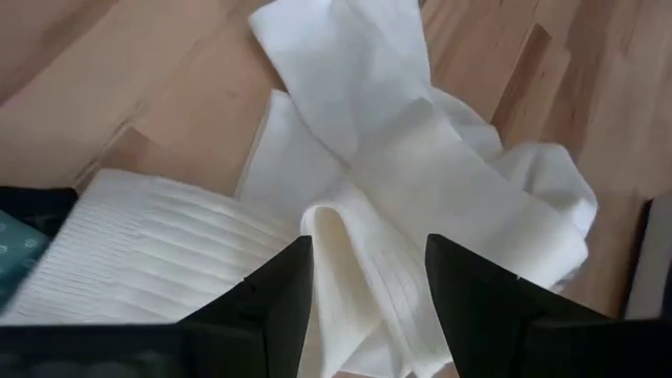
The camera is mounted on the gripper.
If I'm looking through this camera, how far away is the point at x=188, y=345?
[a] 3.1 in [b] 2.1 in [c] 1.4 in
c
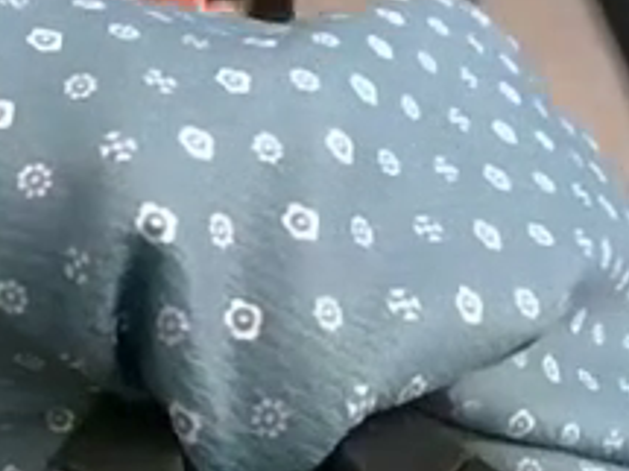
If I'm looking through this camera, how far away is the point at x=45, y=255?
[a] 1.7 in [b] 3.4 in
b
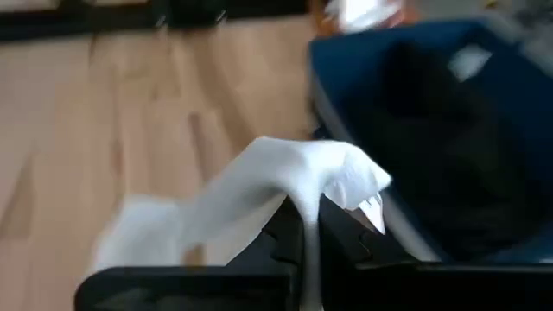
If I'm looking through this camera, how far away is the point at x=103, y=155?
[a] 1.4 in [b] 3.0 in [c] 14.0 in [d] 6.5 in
c
